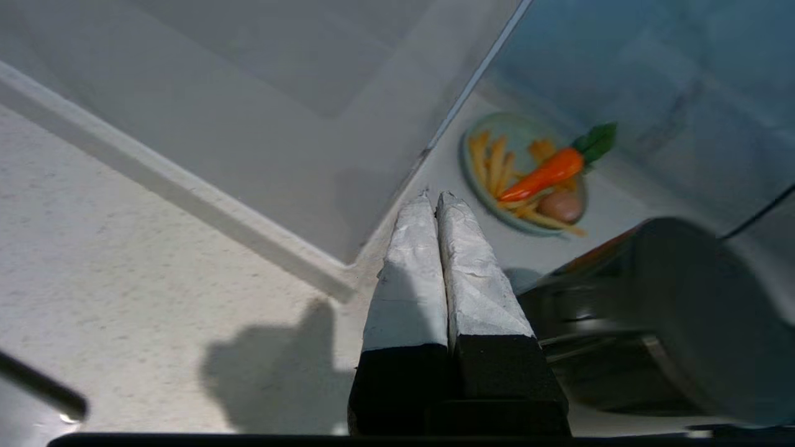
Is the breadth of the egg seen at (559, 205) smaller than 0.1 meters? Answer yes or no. yes
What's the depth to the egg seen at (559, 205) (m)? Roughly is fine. 0.54 meters
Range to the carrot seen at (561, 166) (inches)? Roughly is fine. 22 inches
